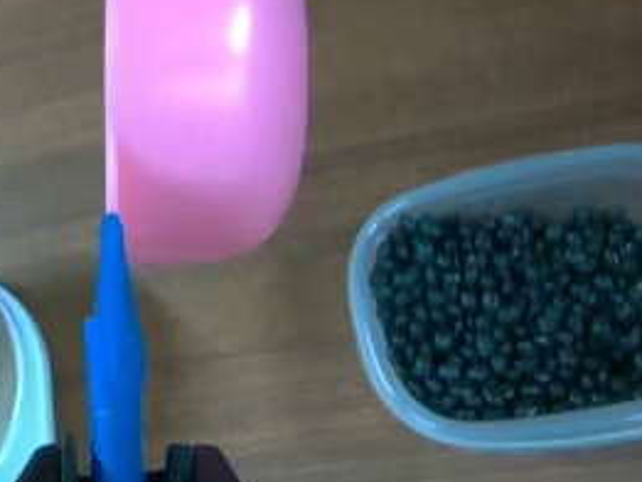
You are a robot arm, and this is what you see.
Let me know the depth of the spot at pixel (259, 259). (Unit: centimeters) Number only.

46.0

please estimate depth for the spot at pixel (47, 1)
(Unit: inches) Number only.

21.6

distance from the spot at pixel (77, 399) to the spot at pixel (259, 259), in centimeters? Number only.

13.0

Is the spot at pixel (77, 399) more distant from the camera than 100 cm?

Nope

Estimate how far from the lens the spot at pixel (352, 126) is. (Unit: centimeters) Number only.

48.5

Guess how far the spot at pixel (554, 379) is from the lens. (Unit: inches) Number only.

14.7

